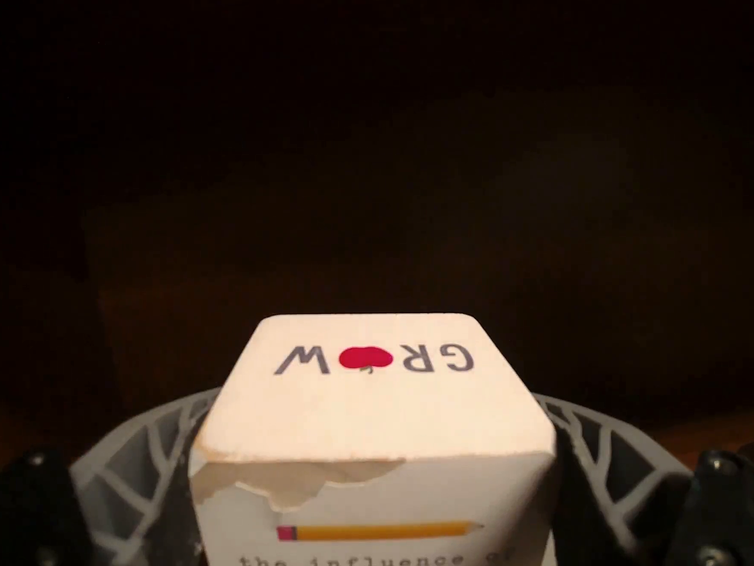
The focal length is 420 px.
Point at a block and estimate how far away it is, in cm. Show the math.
Pixel: (372, 483)
Edge pixels: (192, 493), (556, 489)
Size in the image = sqrt((556 - 192)**2 + (493 - 489)**2) = 364 px
True size ~ 7.0 cm
Depth = focal length * true size / size in the image = 420 * 7.0 / 364 = 8.1 cm
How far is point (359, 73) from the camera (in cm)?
32.5
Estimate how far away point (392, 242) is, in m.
0.355
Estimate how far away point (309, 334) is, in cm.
11.7
